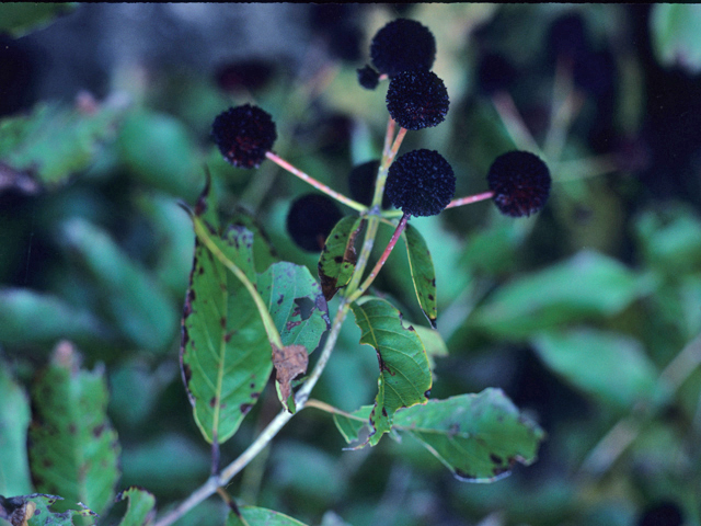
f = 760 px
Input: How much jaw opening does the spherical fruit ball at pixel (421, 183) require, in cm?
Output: 1.9 cm.
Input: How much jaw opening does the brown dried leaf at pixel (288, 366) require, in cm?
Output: 0.9 cm.
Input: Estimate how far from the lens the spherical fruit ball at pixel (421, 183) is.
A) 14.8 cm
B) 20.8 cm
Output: B
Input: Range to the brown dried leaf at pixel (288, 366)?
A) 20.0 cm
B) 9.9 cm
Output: A
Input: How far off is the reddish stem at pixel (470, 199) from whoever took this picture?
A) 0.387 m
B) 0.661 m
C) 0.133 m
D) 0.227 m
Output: D
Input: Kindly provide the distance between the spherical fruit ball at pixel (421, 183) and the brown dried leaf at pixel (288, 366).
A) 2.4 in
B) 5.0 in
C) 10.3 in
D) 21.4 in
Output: A
